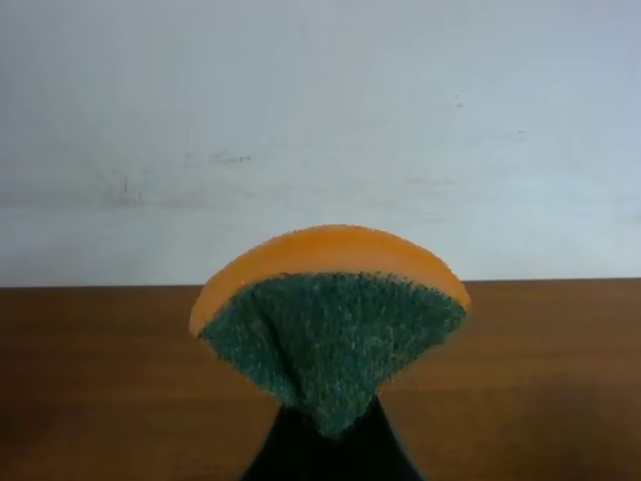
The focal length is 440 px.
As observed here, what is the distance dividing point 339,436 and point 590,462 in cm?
41.0

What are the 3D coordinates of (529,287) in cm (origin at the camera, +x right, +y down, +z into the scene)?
(26.2, 5.9, 53.2)

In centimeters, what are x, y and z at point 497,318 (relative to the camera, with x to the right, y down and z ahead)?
(20.5, 9.0, 49.3)

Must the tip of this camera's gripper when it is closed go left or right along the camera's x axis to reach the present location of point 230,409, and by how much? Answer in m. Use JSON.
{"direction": "left", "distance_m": 0.087}

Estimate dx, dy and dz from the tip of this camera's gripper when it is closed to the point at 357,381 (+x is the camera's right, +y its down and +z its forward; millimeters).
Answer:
(4, -8, -17)

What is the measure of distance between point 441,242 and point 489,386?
16.4 centimetres

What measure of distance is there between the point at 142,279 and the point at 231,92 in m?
0.26

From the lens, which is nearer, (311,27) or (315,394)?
(315,394)

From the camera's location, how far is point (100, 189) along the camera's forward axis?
448 millimetres

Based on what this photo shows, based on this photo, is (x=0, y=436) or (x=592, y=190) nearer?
(x=0, y=436)

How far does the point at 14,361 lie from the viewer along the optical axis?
449 millimetres

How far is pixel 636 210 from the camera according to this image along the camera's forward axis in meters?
0.47

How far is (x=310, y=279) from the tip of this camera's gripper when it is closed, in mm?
35

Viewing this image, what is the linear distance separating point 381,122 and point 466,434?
0.30 m

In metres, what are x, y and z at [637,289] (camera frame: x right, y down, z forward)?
(0.404, 0.062, 0.531)

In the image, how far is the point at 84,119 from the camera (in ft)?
1.32

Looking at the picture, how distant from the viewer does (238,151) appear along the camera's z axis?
1.390ft

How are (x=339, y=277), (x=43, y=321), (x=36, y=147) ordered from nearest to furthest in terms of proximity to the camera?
(x=339, y=277), (x=36, y=147), (x=43, y=321)

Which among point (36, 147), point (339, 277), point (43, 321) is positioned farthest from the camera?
point (43, 321)

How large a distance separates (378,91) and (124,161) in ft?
0.83

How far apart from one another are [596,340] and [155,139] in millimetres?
511

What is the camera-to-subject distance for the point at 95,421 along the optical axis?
15.71 inches

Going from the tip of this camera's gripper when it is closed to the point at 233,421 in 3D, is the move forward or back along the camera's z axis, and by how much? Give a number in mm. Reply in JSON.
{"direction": "forward", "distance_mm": 305}

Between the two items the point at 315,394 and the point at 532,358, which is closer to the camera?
the point at 315,394

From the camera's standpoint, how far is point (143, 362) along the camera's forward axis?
0.45m

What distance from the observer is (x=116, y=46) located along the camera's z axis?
1.192ft

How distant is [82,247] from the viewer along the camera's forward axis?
494 millimetres
